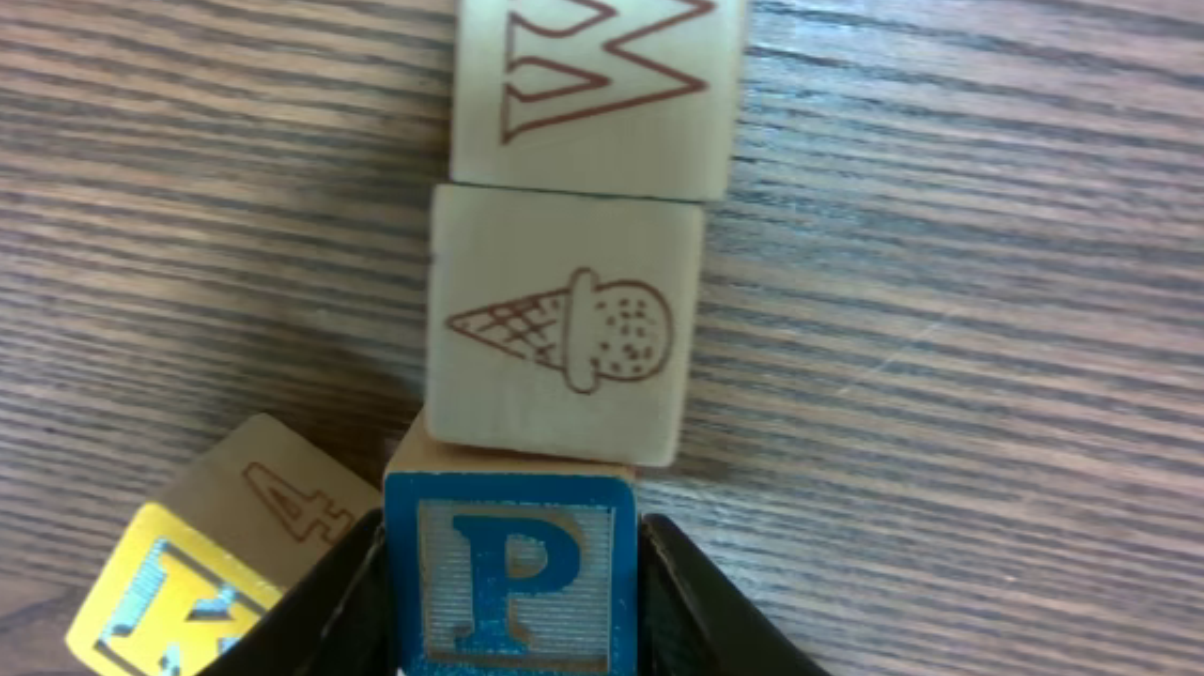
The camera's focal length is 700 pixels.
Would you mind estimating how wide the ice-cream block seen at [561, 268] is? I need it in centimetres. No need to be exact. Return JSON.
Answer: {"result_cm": 3}
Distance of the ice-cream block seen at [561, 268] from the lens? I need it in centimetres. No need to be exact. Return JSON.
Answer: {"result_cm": 8}
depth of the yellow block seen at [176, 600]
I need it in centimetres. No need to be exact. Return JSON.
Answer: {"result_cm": 9}
